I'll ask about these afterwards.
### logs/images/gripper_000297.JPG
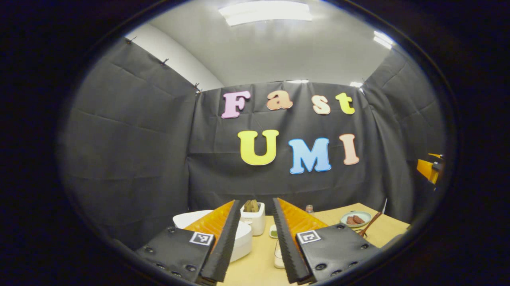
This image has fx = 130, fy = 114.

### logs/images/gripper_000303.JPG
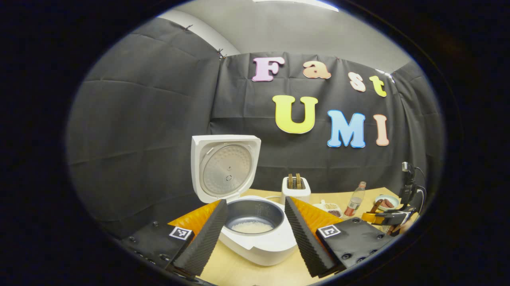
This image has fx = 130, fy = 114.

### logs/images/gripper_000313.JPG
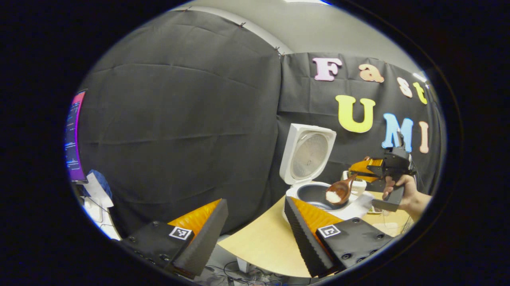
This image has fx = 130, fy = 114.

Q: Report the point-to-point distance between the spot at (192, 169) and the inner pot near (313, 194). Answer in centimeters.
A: 62.0
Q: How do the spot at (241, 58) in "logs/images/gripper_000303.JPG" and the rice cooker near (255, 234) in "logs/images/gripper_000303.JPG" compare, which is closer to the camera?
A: rice cooker near (255, 234) in "logs/images/gripper_000303.JPG"
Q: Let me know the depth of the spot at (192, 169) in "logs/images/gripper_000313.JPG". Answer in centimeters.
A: 61.2
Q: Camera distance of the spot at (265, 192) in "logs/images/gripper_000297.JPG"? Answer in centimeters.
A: 96.6
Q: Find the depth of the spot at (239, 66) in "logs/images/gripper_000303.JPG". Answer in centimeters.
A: 99.2
